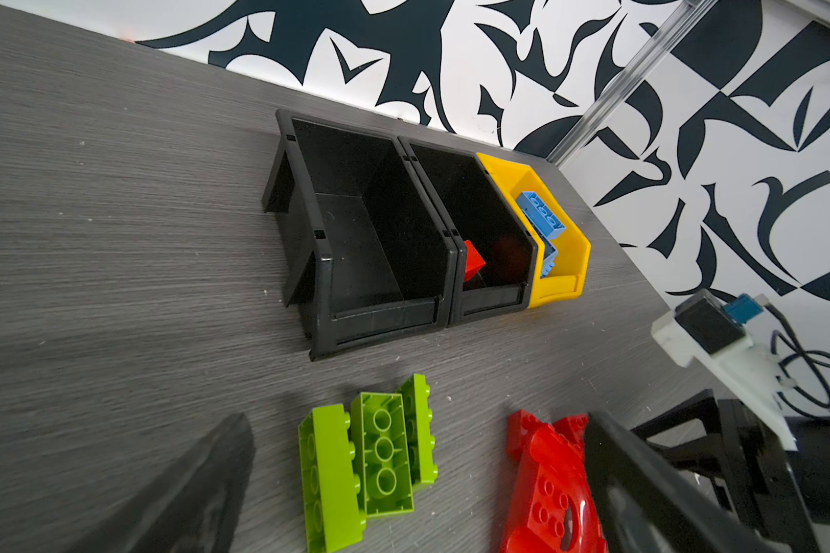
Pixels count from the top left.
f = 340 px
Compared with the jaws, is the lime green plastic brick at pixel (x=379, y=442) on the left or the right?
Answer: left
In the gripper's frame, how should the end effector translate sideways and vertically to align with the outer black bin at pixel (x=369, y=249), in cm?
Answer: left: 4.2 centimeters; down: 7.6 centimeters
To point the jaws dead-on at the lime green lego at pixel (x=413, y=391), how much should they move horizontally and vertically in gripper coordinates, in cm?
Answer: right: 0.2 centimeters; down: 11.4 centimeters
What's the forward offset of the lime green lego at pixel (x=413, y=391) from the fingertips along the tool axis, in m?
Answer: 0.112 meters
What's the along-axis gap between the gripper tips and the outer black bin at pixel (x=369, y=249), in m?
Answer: 0.245 meters
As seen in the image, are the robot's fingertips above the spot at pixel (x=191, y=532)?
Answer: yes
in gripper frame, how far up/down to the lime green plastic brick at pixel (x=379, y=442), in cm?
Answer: down: 12.0 centimeters
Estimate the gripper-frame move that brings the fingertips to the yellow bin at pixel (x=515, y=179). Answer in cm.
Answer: right: 15.2 centimeters; down: 6.2 centimeters; forward: 41.8 centimeters
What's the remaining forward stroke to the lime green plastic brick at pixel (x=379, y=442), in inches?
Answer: 3.1 inches
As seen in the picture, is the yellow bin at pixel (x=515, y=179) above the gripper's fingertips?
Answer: yes
